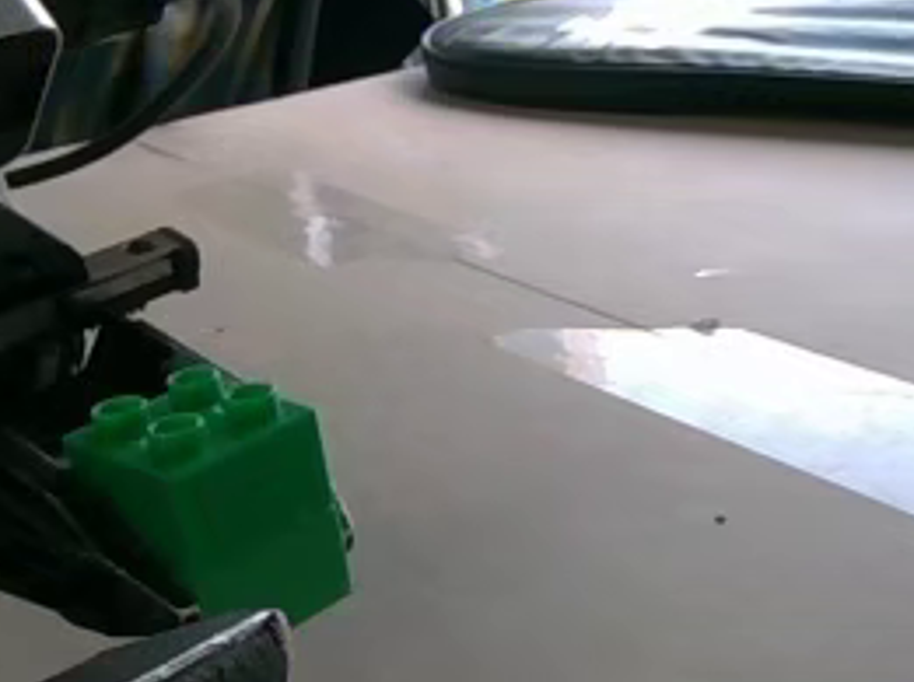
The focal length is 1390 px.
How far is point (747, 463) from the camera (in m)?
0.35
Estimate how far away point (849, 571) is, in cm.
30.4
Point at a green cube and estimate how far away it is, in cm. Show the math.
Pixel: (218, 477)
Endpoints: (155, 561), (313, 416)
Apparent span = sqrt((313 - 155)**2 + (561 - 416)**2) = 214 px
Physical span ~ 3.6 cm
Depth = focal length * physical span / apparent span = 1390 * 3.6 / 214 = 23.4 cm
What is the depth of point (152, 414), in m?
0.24
